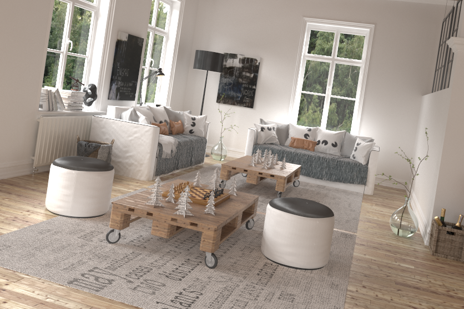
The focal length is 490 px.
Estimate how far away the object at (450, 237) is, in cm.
441.8
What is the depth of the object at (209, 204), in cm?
350.9
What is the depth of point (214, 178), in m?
4.260
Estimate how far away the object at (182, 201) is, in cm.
335.9
